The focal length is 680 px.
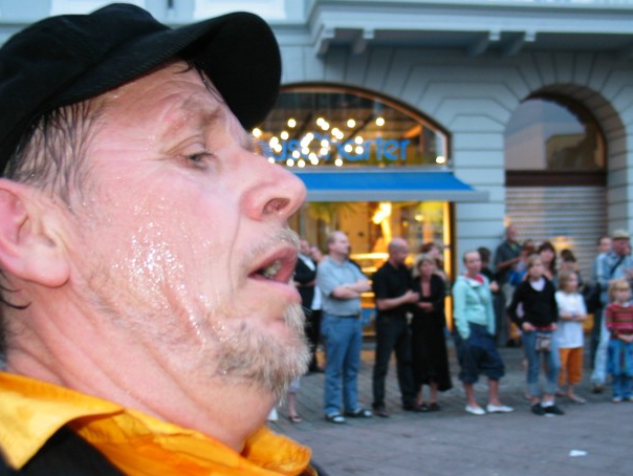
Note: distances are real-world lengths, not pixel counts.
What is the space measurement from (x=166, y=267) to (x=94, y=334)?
137 millimetres

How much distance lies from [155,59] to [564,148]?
1391 centimetres

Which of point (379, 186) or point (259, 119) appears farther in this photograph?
point (379, 186)

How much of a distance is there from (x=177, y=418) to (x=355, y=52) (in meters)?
11.8

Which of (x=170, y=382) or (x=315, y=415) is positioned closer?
(x=170, y=382)

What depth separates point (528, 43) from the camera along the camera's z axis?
496 inches

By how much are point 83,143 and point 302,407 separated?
692cm

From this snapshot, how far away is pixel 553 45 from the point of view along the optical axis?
507 inches

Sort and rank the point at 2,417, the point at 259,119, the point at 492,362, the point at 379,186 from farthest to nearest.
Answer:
the point at 379,186, the point at 492,362, the point at 259,119, the point at 2,417

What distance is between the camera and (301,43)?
12517 millimetres

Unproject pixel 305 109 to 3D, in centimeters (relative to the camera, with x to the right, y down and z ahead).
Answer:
(-20, -234, 1252)

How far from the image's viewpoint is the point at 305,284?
8029 mm

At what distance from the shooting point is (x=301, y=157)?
40.3ft

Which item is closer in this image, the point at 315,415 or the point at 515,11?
the point at 315,415

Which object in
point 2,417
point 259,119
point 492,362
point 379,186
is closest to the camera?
point 2,417

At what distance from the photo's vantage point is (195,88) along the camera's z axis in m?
1.14

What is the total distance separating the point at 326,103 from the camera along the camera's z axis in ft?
41.4

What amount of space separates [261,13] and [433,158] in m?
4.14

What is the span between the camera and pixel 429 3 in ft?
38.4

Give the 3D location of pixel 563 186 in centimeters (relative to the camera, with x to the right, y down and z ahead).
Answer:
(488, -102, 1359)

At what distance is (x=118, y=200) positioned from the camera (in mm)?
976

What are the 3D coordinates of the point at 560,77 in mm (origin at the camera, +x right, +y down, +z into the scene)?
(4652, -3070, 13171)

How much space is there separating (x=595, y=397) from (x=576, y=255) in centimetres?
596
